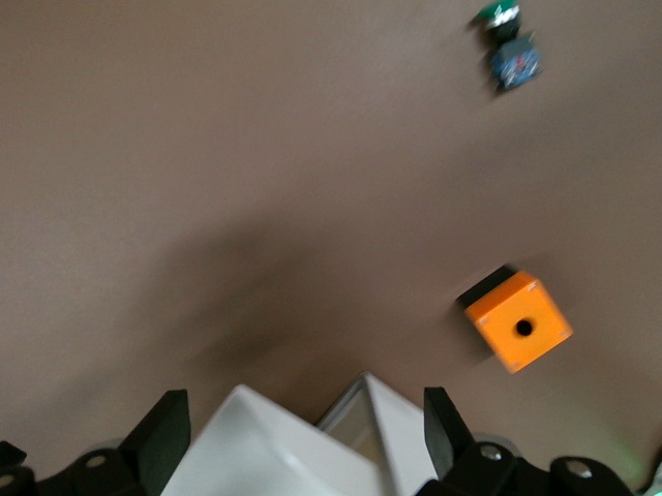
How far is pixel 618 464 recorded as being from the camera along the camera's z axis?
0.536m

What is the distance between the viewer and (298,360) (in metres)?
0.480

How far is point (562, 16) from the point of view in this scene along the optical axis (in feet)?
1.299

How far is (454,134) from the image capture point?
42.2cm

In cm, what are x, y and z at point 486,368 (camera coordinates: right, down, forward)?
(18.9, 14.7, 49.1)

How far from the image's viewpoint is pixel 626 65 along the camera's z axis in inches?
16.13

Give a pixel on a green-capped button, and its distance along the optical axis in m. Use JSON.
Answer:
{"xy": [503, 17], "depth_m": 0.370}

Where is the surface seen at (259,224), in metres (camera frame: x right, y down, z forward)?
(-0.081, -0.027, 0.439)

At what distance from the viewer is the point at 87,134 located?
409 mm

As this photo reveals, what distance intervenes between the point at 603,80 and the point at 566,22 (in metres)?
0.072

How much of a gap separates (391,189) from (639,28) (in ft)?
0.966

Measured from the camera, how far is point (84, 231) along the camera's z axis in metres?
0.434

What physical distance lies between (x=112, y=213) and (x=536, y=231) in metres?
0.470

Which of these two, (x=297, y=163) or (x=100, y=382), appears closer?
(x=297, y=163)

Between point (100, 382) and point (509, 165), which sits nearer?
point (509, 165)

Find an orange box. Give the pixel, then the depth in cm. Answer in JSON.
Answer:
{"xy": [517, 319], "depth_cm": 40.8}

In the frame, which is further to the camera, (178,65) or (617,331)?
(617,331)

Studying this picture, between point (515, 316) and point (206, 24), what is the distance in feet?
1.393

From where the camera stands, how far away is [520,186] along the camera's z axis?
1.435 ft
